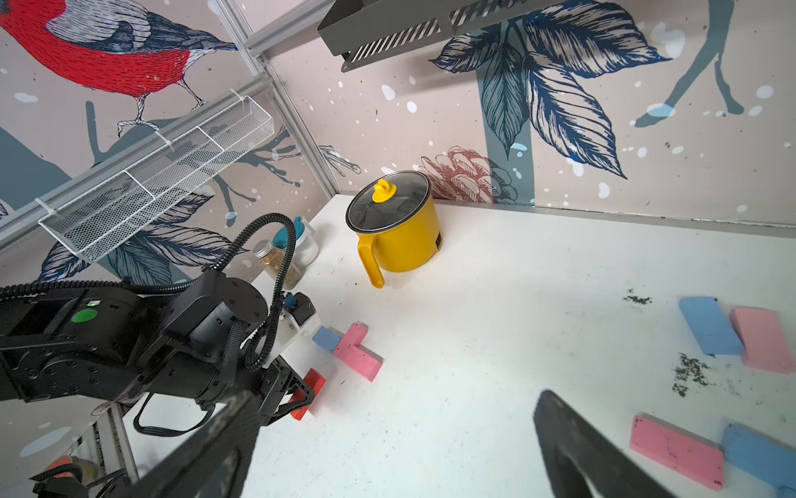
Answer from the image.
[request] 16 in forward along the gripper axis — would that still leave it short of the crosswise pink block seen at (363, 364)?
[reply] no
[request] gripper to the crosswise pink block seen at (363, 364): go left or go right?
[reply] left
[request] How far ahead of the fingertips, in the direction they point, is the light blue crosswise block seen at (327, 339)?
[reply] approx. 12.3 in
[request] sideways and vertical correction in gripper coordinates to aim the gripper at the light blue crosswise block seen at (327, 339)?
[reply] 4.9 in left / 10.8 in down
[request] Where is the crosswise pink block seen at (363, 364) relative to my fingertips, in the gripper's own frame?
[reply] 2.1 in left / 10.3 in down / 10.0 in forward
